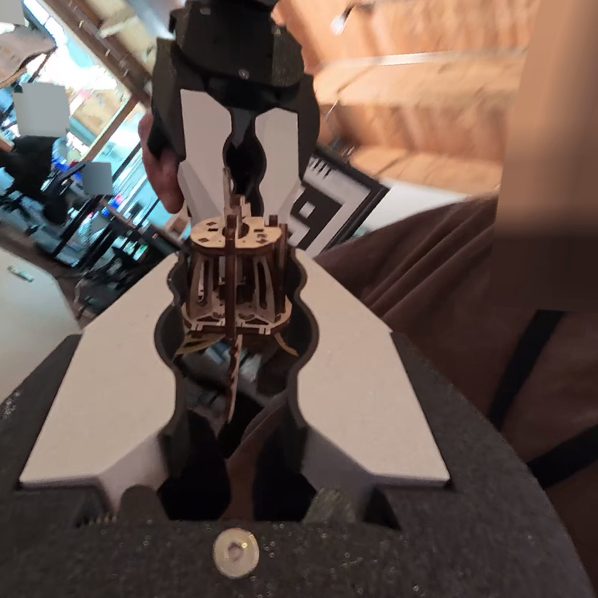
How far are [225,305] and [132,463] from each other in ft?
0.24

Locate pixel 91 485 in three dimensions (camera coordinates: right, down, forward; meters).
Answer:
(-0.035, 0.031, 0.057)

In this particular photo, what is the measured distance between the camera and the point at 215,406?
2.245 ft

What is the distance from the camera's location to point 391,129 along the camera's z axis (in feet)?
14.81

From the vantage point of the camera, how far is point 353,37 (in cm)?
363.1

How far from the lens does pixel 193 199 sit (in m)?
0.17

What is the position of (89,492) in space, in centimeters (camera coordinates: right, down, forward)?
(-3.4, 3.2, 5.6)

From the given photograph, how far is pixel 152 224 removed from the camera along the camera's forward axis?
2740mm

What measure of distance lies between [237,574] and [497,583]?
3.5 centimetres

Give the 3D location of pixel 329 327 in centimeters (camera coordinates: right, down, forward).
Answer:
(0.7, 0.7, 9.9)

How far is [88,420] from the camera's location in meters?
0.07

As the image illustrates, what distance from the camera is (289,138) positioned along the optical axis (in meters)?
0.20

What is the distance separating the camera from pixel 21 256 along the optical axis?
2672 mm

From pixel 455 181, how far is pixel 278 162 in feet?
14.70

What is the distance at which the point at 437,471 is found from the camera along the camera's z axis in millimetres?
69

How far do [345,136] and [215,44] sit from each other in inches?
211.40

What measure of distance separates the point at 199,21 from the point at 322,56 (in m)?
4.62
